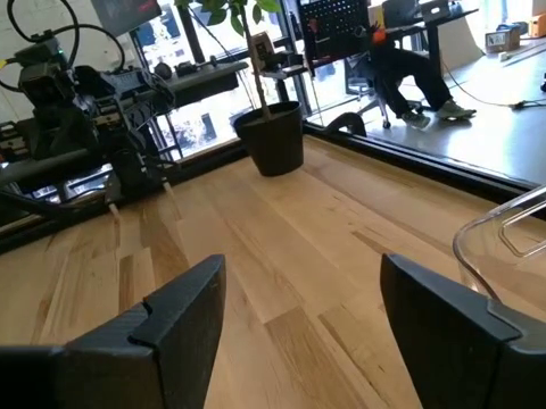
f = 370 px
Pixel [125, 160] or pixel [456, 188]: which one is farther away from the camera?

pixel [125, 160]

State how much farther from the camera pixel [363, 250] is than pixel [190, 281]. Answer in centimetres. Leave out the unit.

30.2

How far is pixel [462, 365] from where the picture was taken? Answer in centimetres. Leave out the unit.

6.9

If I'm looking through this camera, how far away is pixel [373, 222]? Answer in centimetres. Leave out the unit.

42.7

Camera-to-pixel [118, 158] range? Answer in centimetres. Leave out the unit.

68.7

Q: distance between pixel [373, 222] and pixel [456, 188]? Answer in centimetres. Leave out the unit.

11.1

